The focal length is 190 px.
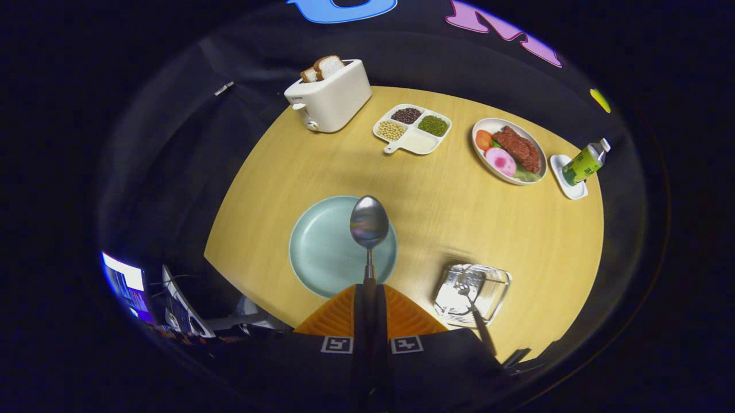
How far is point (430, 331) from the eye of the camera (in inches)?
2.88

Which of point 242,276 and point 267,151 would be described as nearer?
point 242,276

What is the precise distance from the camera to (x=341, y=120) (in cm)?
41.9

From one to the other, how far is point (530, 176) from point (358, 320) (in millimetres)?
434

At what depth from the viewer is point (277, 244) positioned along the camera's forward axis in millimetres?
378

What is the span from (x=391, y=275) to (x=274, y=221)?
0.969 ft

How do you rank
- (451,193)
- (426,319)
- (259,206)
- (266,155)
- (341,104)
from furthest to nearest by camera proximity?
(266,155) → (259,206) → (341,104) → (451,193) → (426,319)

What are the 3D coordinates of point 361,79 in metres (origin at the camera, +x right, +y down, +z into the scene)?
(-0.029, -0.415, 0.379)

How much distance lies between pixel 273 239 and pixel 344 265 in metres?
0.186

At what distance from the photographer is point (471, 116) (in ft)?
1.317

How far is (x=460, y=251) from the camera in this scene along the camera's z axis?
30.1 centimetres

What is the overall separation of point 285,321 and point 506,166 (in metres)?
0.623

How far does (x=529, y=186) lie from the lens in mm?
303

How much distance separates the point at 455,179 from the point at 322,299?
379mm

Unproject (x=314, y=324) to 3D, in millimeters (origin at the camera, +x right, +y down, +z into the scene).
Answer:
(-31, 68, 81)

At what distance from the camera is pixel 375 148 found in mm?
415

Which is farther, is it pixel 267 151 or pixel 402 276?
pixel 267 151

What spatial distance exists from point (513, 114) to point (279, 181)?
2.402ft

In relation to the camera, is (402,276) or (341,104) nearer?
(402,276)

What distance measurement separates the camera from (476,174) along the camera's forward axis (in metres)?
0.342

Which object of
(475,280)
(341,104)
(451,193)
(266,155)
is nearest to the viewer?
(475,280)

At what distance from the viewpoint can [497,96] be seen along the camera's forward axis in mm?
366

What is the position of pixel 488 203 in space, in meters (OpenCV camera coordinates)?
(0.226, -0.023, 0.316)
